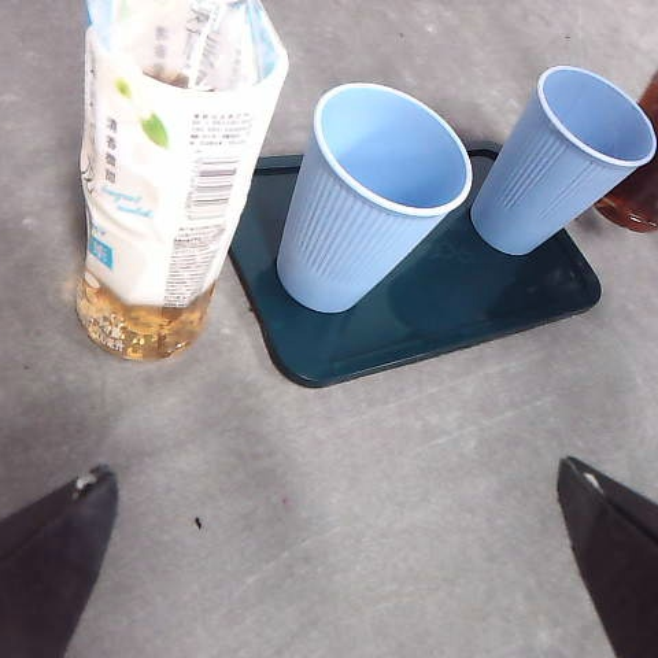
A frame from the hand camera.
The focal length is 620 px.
1. Sideways distance, fingertips to the tray at (x=440, y=309)? Use a full sentence.
With respect to the gripper tips, the lateral displacement of the tray at (x=440, y=309) is 2.7 in to the right.
2. Tell me how far into the scene the tray at (x=440, y=309) sits, measured from the camera. Use a full sentence.
As far as I can tell, the tray at (x=440, y=309) is 16.6 in from the camera.
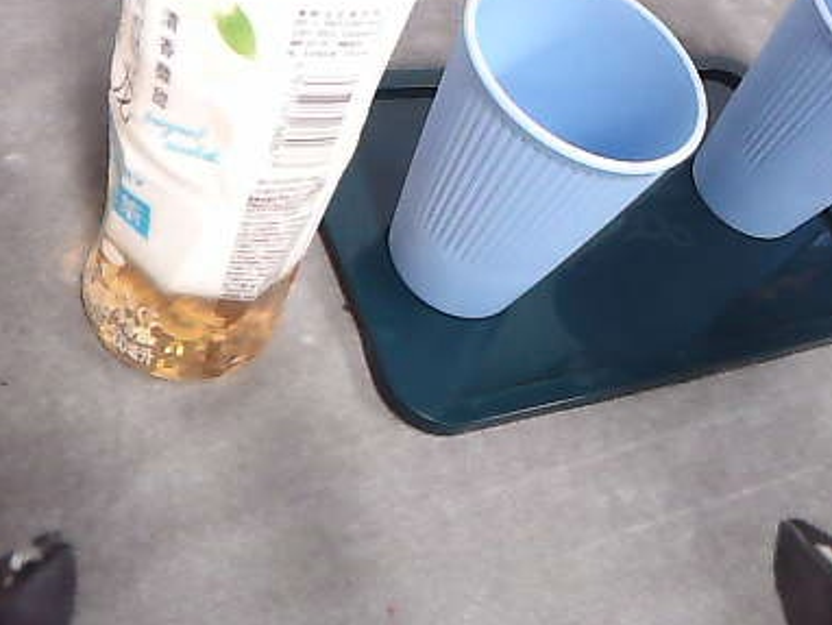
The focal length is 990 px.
3. Sideways distance, fingertips to the tray at (x=630, y=319)? Use a full sentence.
With respect to the gripper tips, the lateral displacement of the tray at (x=630, y=319) is 3.4 in to the right.
4. Tell me how far into the scene the tray at (x=630, y=319) sits, measured from the camera. Use a full sentence.
As far as I can tell, the tray at (x=630, y=319) is 16.6 in from the camera.
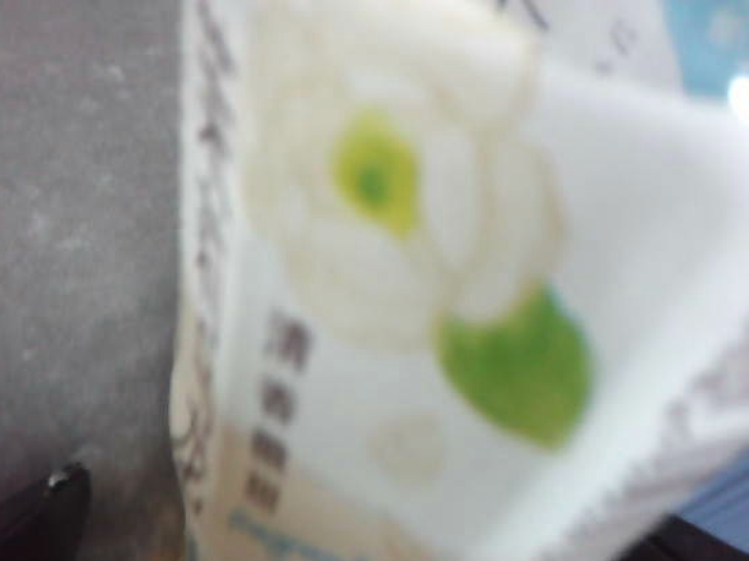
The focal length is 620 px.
5. Sideways distance, fingertips to the bottle at (x=421, y=341)? Use a full sentence.
With respect to the gripper tips, the lateral displacement of the bottle at (x=421, y=341) is 0.7 in to the right.
6. Tell me how far into the scene the bottle at (x=421, y=341) sits, measured from the camera. Use a full sentence.
As far as I can tell, the bottle at (x=421, y=341) is 4.4 in from the camera.
